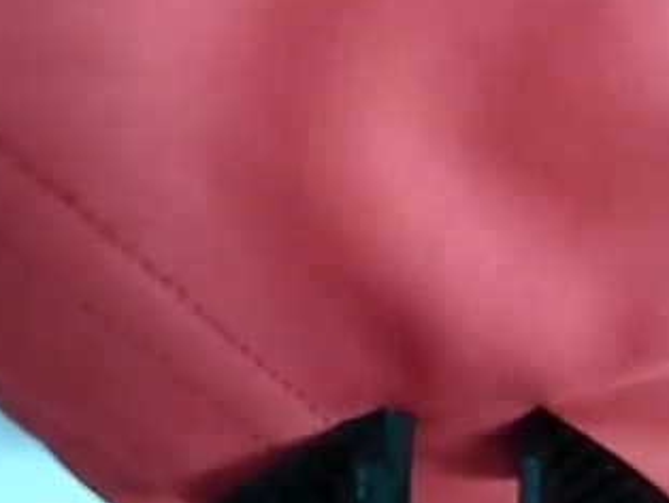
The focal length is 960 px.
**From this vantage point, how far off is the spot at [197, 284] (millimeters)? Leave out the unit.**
123

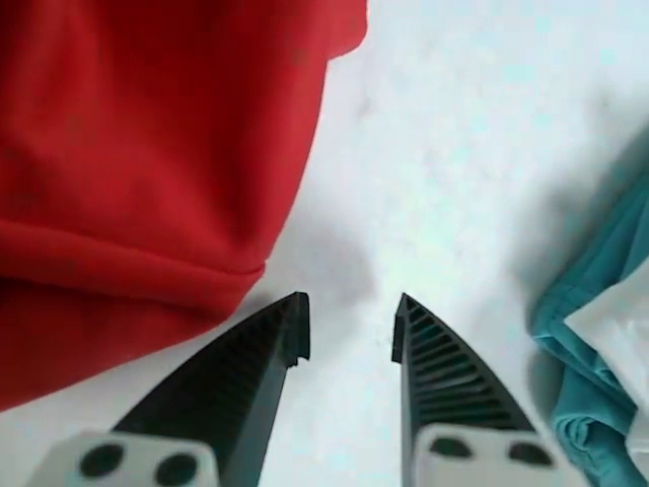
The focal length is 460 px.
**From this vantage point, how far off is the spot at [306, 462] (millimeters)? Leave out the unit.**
129

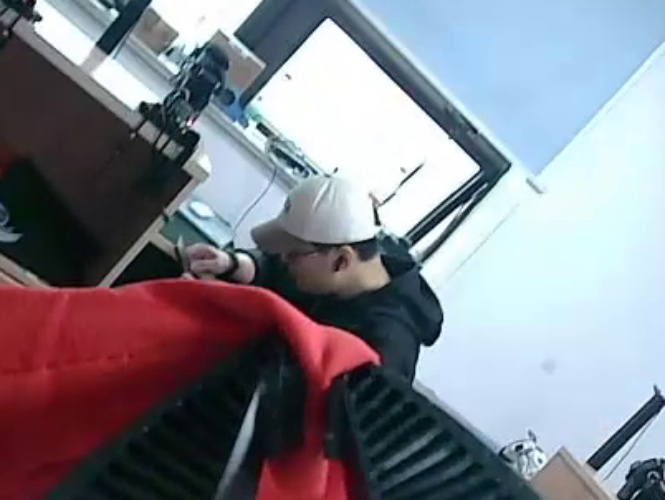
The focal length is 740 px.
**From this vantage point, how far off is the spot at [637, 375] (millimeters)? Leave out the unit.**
2815

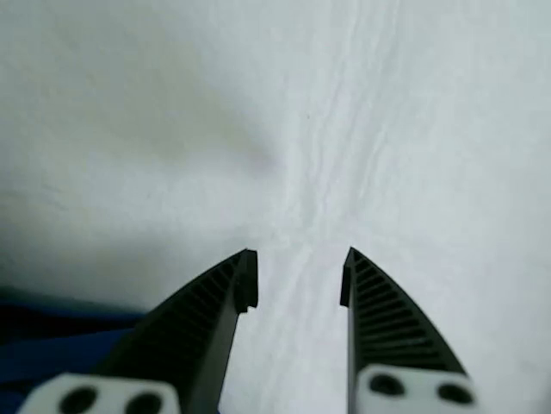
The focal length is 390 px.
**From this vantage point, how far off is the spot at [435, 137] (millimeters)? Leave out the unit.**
151

